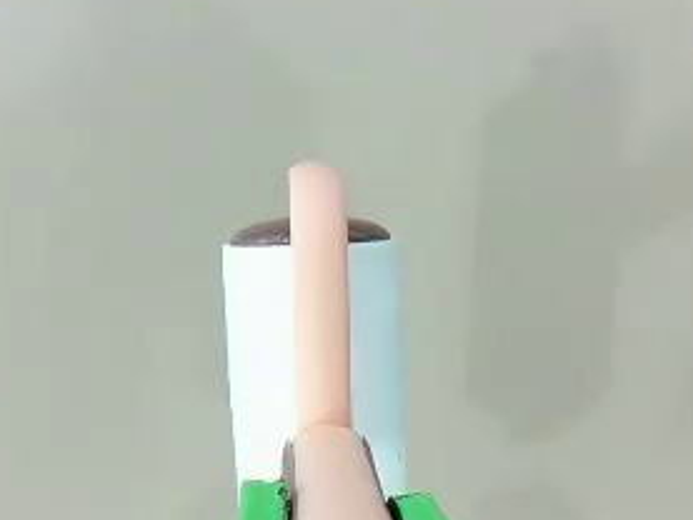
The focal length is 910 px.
spatial distance the lint roller near [321, 438] to pixel [211, 178] = 24.7 cm.
spatial distance pixel [609, 436] to pixel [241, 141] = 19.8 cm.
spatial distance pixel [671, 118] to pixel [253, 56] = 18.1 cm.
spatial distance pixel [601, 323] to pixel [466, 271] = 5.7 cm.
how much farther pixel [211, 178] is than pixel [671, 118] = 5.8 cm.
distant one of the lint roller near [321, 438], pixel [609, 436] = Pixel [609, 436].
nearer to lens (pixel [601, 323] / pixel [253, 56]) = Pixel [601, 323].
